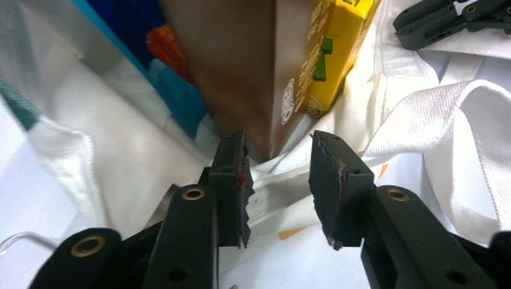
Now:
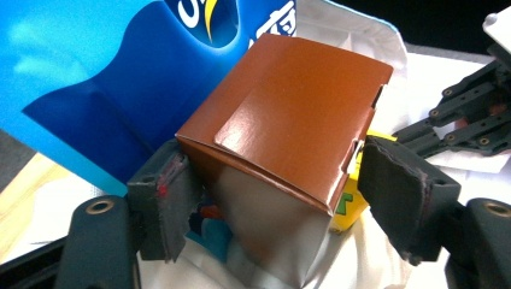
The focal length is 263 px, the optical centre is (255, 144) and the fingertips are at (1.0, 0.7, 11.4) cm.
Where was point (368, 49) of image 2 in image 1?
out of view
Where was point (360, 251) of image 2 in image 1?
[338, 122]
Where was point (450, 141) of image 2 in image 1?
[469, 14]
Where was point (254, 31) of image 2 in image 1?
out of view
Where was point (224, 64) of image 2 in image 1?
out of view
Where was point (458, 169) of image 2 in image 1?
[473, 54]
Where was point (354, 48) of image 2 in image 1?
out of view
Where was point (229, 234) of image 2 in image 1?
[203, 109]
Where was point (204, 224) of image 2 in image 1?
[156, 66]
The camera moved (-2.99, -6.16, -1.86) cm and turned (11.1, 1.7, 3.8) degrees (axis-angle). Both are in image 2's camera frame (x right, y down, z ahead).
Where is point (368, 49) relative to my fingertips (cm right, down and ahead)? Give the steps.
Match in image 1: out of view, so can't triangulate
Depth by eye ≈ 24.5 cm
Right of the camera = (x − centre x) × depth / focal length = (368 − 255) × 24.5 / 263 = 10.5 cm
Down from the camera = (y − centre y) × depth / focal length = (49 − 144) × 24.5 / 263 = -8.8 cm
Offset = (right, down, depth) − fingertips = (10.5, -8.8, 24.5) − (1.0, 0.7, 11.4) = (9.5, -9.5, 13.1) cm
Between the fingers? no
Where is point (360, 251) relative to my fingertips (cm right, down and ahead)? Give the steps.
Match in image 1: (338, 122)
Lens distortion: small
Corrected for the turn = (338, 122) rotated by (-11.1, -1.7, -3.8) degrees = (330, 168)
Shift in y = 168 − 251 = -83 px
Pixels from centre = 168 − 144 = 24 px
Depth = (focal length × move down − pixels from centre × move ahead) / shift = (263 × (-6.16) − 24 × (-1.86)) / (-83) = (-1620.08 − (-44.64)) / (-83) = -1575.44 / (-83) = 19.0 cm
Right of the camera = (x − centre x) × depth / focal length = (360 − 255) × 19.0 / 263 = 7.6 cm
Down from the camera = (y − centre y) × depth / focal length = (251 − 144) × 19.0 / 263 = 7.7 cm
Offset = (right, down, depth) − fingertips = (7.6, 7.7, 19.0) − (1.0, 0.7, 11.4) = (6.6, 7.0, 7.6) cm
Between the fingers? no
